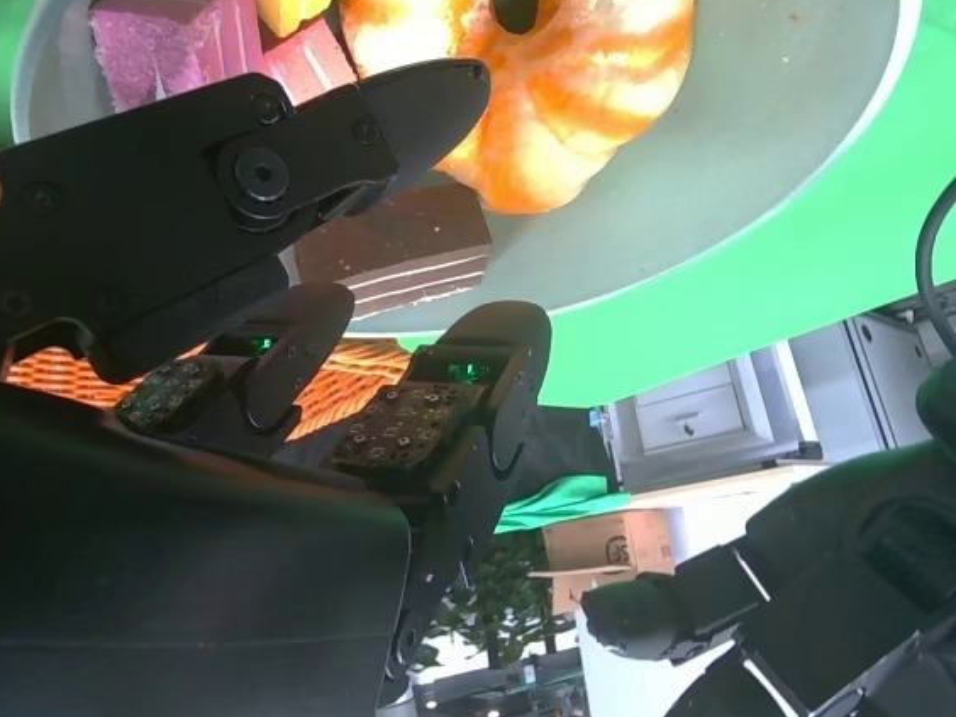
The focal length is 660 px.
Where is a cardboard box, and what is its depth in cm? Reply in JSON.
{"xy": [607, 548], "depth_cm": 244.6}
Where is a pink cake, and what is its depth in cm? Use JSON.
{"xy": [178, 29], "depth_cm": 15.2}
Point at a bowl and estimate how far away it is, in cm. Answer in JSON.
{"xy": [807, 22], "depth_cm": 16.3}
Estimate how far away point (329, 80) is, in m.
0.209
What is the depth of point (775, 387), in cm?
209.4
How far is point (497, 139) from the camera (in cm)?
20.9
